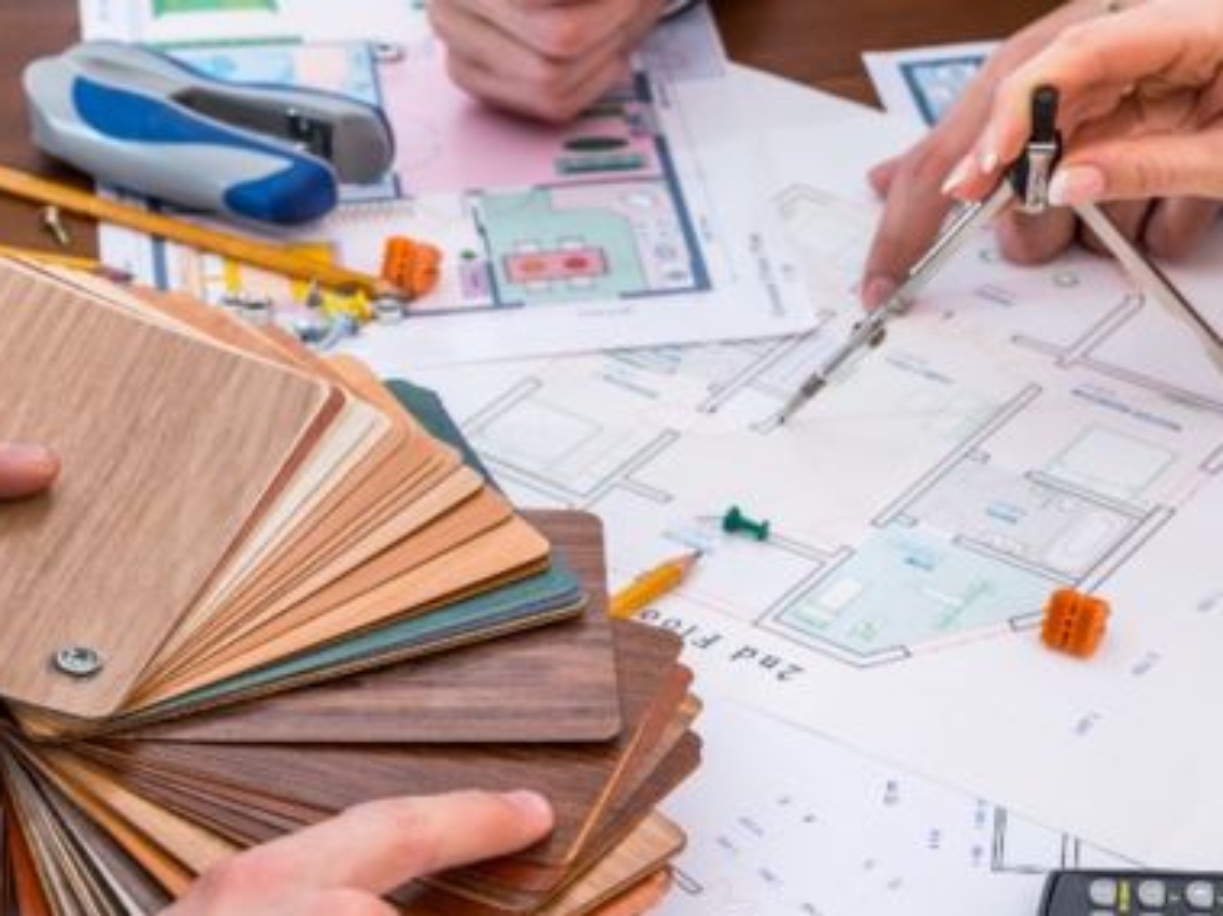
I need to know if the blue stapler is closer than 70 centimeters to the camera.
No
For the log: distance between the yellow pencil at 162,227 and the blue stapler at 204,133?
3 centimeters
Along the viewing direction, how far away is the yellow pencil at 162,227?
112 centimeters
